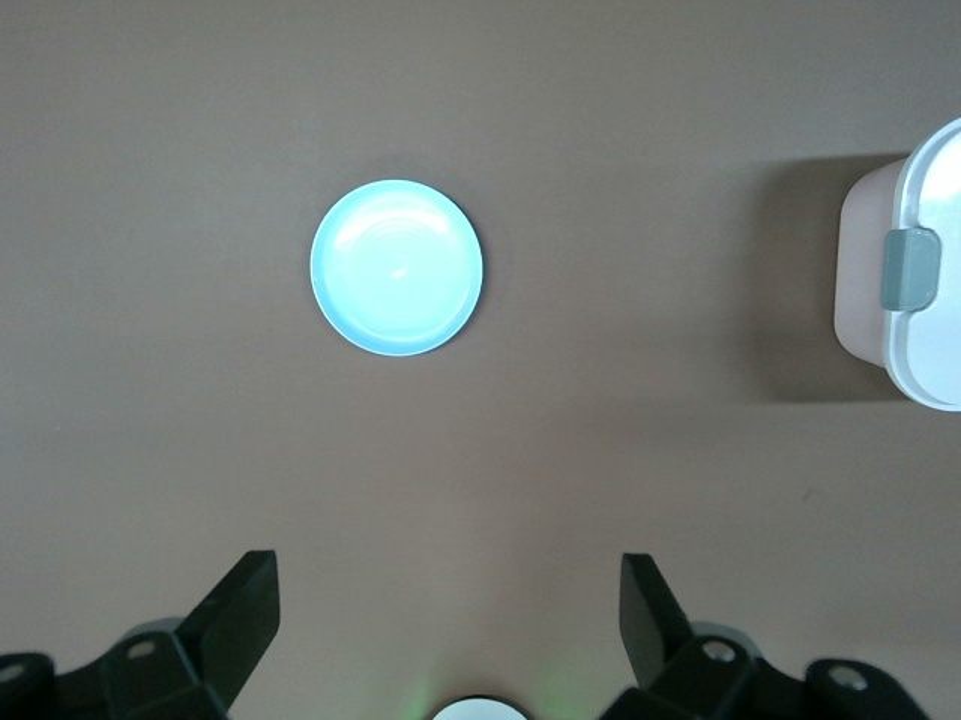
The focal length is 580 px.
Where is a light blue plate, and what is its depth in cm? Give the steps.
Position in the image: (397, 267)
Opposite edges: (397, 180), (397, 356)
Size in pixels = 356 - 180 = 176 px
Actual size ≈ 18.5 cm
Distance from the camera = focal length * actual size / size in pixels = 580 * 18.5 / 176 = 61.0 cm
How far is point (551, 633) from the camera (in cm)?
70.5
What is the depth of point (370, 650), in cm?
72.4
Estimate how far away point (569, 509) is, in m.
0.673
